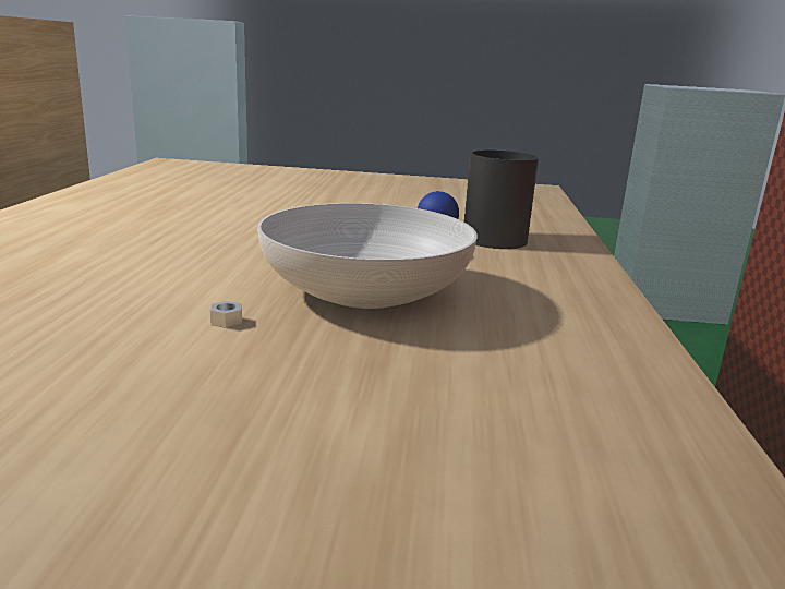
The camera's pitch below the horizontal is 20 deg.
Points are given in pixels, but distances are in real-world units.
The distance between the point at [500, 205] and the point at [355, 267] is 0.249 m.
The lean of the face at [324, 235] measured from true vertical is 36 deg.
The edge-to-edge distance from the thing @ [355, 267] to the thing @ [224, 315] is 0.033 m.
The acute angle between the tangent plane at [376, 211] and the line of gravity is 6 deg.
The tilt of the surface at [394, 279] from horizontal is 72 deg.
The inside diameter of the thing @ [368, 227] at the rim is 0.153 m.
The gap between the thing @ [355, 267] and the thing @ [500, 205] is 0.099 m.
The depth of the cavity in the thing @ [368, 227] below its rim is 0.047 m.
